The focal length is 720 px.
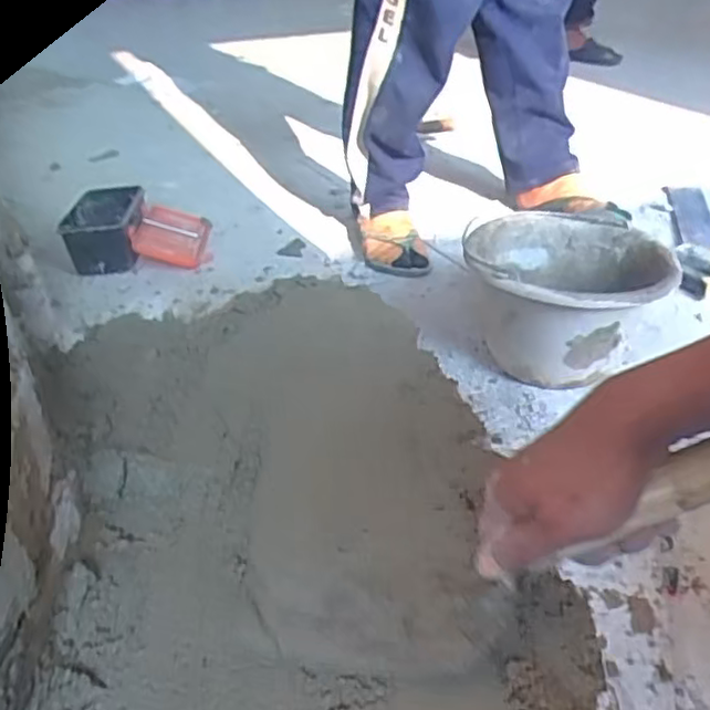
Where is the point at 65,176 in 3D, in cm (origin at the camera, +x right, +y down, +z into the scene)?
(-47.9, -29.6, 119.1)

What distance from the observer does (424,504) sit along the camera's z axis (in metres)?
0.538

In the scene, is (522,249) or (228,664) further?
(522,249)

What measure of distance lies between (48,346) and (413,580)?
41.3 cm

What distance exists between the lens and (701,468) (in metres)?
0.389

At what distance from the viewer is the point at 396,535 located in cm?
50.8

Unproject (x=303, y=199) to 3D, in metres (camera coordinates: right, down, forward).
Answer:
(-0.107, -0.322, 1.492)

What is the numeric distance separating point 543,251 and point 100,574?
0.737 metres

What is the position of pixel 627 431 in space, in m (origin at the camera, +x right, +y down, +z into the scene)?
(0.142, 0.040, 0.374)

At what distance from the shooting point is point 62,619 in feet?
1.487

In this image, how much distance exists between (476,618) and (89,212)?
27.48 inches

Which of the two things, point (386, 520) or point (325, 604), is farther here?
point (386, 520)

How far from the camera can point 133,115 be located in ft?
4.408

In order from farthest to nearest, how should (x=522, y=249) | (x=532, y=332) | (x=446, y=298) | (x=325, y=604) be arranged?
(x=446, y=298) > (x=522, y=249) > (x=532, y=332) > (x=325, y=604)

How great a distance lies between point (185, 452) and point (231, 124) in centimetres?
159.9

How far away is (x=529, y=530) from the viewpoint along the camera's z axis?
386mm

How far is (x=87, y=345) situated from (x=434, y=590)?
435 millimetres

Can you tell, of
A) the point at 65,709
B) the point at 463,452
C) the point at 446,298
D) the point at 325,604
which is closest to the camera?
the point at 65,709

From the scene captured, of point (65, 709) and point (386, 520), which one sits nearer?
point (65, 709)

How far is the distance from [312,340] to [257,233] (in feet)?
0.886

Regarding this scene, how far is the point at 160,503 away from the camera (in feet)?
1.760

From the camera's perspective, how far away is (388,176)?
122.5cm

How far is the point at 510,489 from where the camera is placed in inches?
15.99
